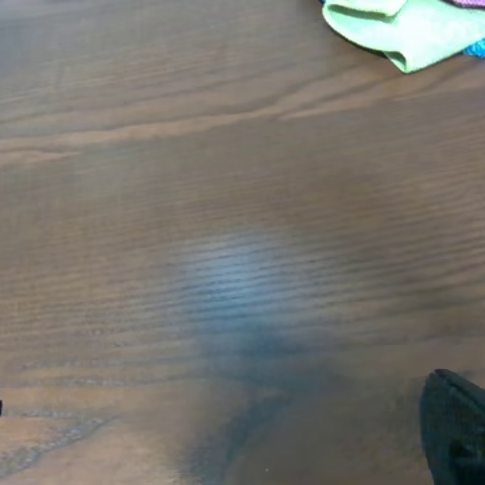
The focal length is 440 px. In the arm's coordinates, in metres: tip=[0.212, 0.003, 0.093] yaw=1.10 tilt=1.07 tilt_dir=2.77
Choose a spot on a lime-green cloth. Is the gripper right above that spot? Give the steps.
Lime-green cloth: pixel (433, 27)
Spot straight below the gripper: (249, 474)
Error right in the image ≈ 0.141 m
Error up in the image ≈ 0.269 m
Image right, in the arm's axes = (cos(yaw), sin(yaw)) = (cos(1.10), sin(1.10)) = (0.454, 0.891)
Image up, in the arm's axes = (-sin(yaw), cos(yaw)) = (-0.891, 0.454)
Move = error right × image right + error up × image up = 0.141 × (0.454, 0.891) + 0.269 × (-0.891, 0.454) = (-0.176, 0.248) m
Goal = tip + move = (0.212, 0.003) + (-0.176, 0.248) = (0.036, 0.251) m
Length of the move = √((-0.176)² + 0.248²) = 0.304 m
Lined up (within 0.02 m)? 0.304 ≥ 0.02, so no
